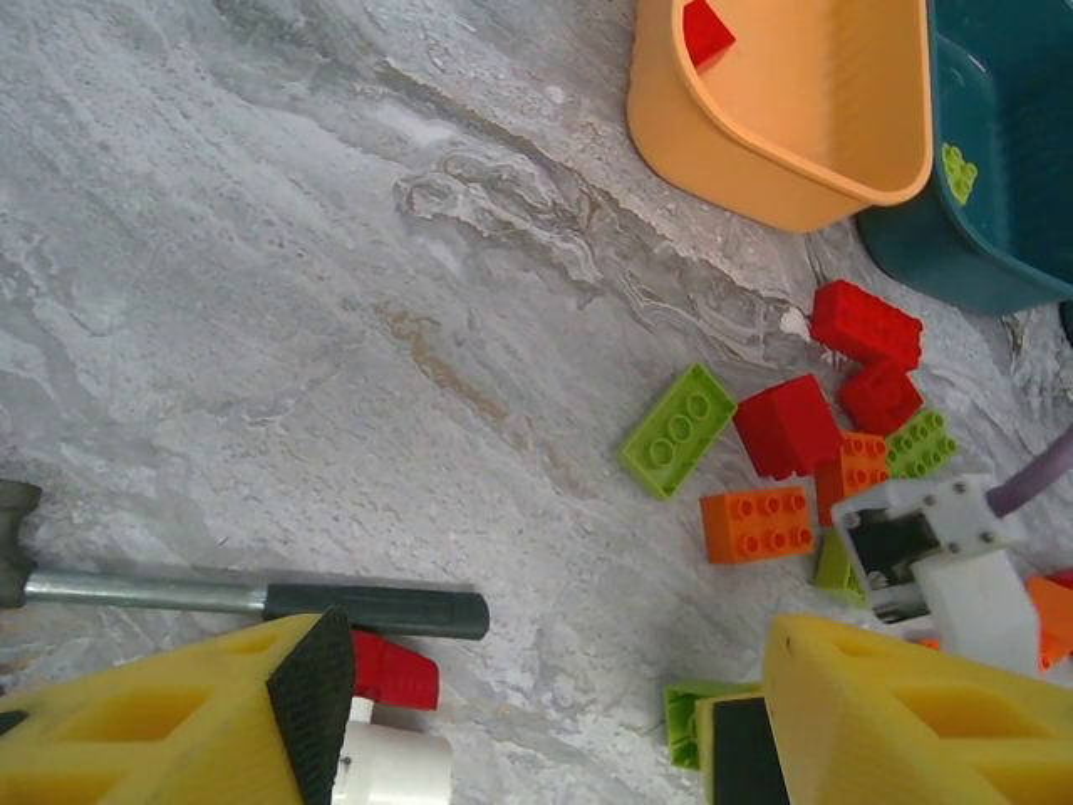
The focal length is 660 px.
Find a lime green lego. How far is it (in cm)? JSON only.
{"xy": [694, 410], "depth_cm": 31.7}
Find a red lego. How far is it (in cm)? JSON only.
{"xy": [788, 428], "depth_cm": 30.7}
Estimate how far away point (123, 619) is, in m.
0.215
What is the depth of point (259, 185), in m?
0.265
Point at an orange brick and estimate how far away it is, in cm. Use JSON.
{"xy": [750, 527], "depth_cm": 30.1}
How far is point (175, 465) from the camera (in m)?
0.231
